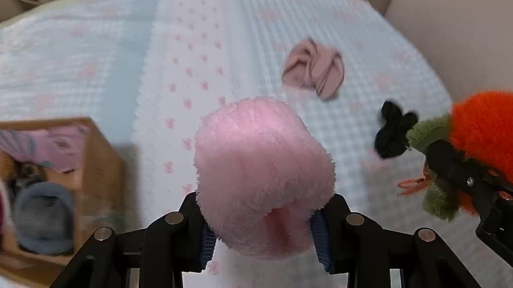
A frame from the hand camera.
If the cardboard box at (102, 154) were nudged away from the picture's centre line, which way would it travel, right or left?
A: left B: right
A
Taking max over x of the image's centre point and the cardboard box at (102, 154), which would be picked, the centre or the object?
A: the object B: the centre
B
